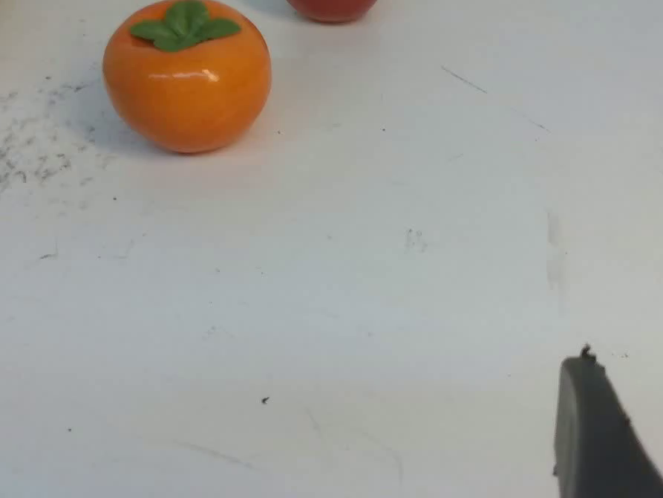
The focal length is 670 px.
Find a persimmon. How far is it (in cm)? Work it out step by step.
Location: (186, 82)
Edges: (125, 21), (252, 123)
Size in pixels = √((252 - 125)² + (123 - 21)²) = 163 px
Actual size ≈ 8.1 cm
Depth = focal length · actual size / size in pixels = 670 · 8.1 / 163 = 33.3 cm
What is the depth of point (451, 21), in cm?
48.6
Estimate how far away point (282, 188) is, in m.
0.34
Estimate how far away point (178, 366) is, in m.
0.26
